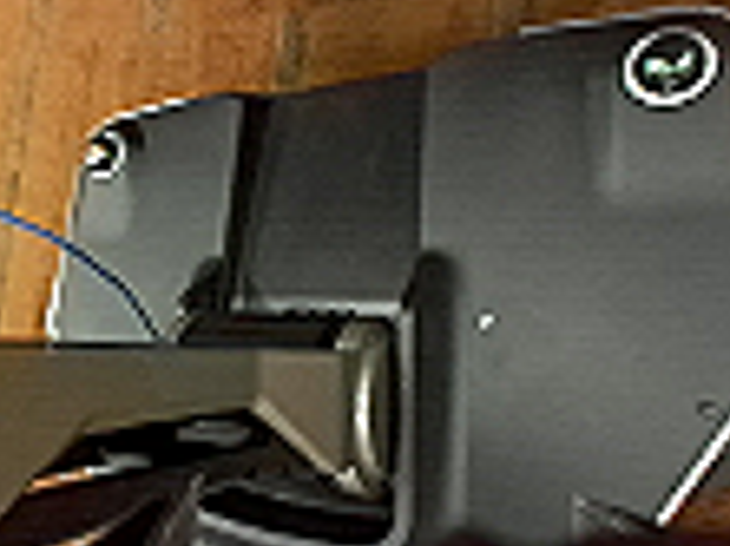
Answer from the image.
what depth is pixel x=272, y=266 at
55.0 cm
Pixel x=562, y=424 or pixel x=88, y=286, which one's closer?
pixel x=562, y=424
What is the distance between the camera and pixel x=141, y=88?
98.8 cm
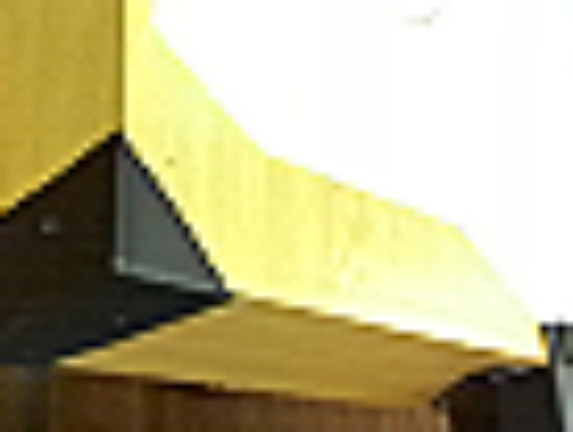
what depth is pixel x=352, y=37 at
42.8 cm
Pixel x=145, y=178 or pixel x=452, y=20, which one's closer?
pixel x=145, y=178
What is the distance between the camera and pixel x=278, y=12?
38.2 cm
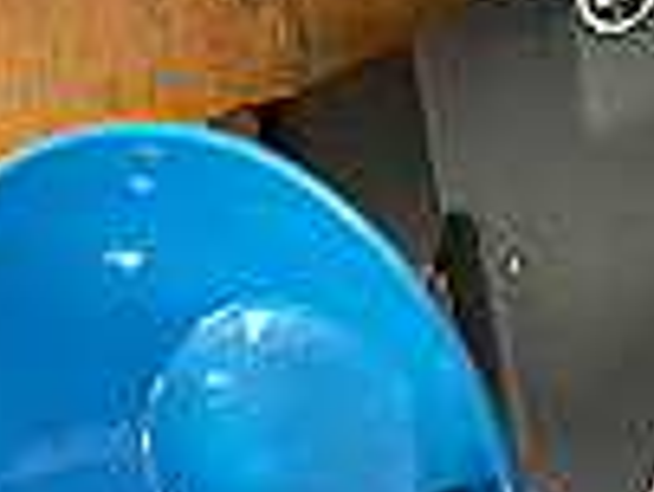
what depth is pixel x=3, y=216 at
15.7 cm
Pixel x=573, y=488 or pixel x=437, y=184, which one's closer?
pixel x=573, y=488
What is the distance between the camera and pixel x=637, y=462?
39.0 cm
